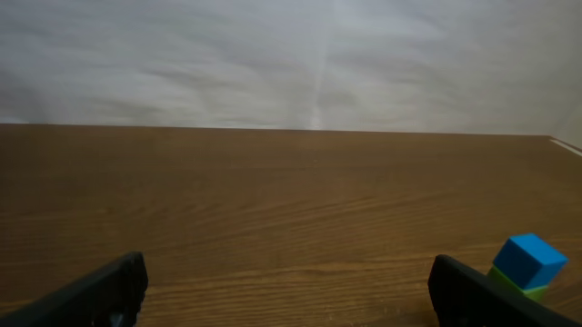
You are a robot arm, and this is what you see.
Query: i need the depth for the blue cube seen at (529, 259)
Measure in m. If something is missing from the image, reply 'N/A'.
Result: 0.260
